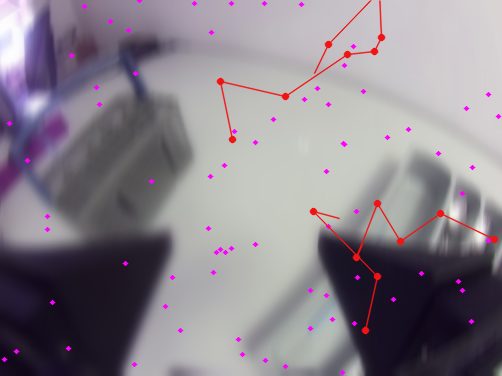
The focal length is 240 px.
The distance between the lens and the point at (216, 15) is 62.9 centimeters.
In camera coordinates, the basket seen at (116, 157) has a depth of 25.0 centimeters.
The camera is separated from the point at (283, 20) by 51.4 centimeters.
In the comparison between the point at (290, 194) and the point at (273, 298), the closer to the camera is the point at (273, 298).
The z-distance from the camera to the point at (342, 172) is 35.6 centimeters.
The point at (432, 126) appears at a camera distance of 40.2 centimeters.
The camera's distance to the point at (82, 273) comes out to 4.5 centimeters.
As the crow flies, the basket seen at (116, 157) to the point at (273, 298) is 24.7 centimeters.
